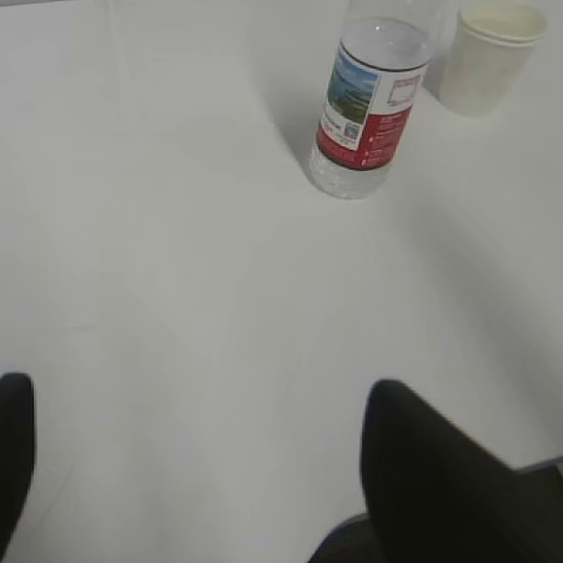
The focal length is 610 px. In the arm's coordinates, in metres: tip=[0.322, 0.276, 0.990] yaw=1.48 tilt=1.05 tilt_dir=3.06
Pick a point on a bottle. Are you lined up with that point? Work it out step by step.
Bottle: pixel (372, 107)
Spot straight below the gripper: below the image
Error right in the image ≈ 0.112 m
Error up in the image ≈ 0.282 m
Image right, in the arm's axes = (cos(yaw), sin(yaw)) = (cos(1.48), sin(1.48)) = (0.091, 0.996)
Image up, in the arm's axes = (-sin(yaw), cos(yaw)) = (-0.996, 0.091)
Move = error right · image right + error up · image up = 0.112 · (0.091, 0.996) + 0.282 · (-0.996, 0.091) = (-0.271, 0.137) m
New position = tip + move = (0.322, 0.276) + (-0.271, 0.137) = (0.051, 0.413) m
Length of the move = √((-0.271)² + 0.137²) = 0.304 m
Lined up (within 0.02 m)? 0.304 ≥ 0.02, so no
